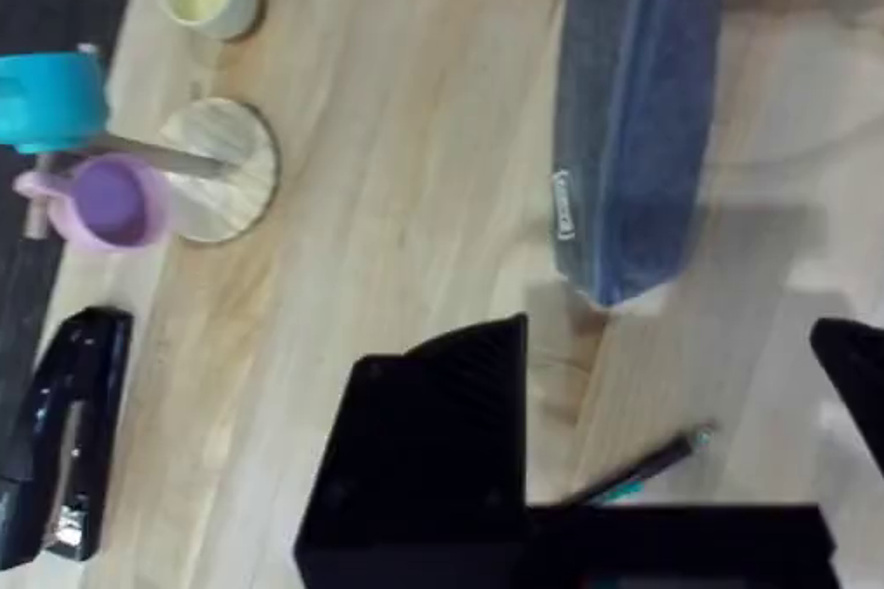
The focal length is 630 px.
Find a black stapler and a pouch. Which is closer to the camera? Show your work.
Black stapler: pixel (56, 424), depth: about 43.4 cm
Pouch: pixel (634, 129), depth: about 29.9 cm
Compare the depths: 29.9 < 43.4
Closer to the camera: pouch
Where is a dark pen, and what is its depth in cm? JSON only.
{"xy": [646, 468], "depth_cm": 37.8}
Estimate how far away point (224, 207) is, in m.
0.44
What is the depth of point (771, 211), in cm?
37.0
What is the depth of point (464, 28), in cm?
41.0
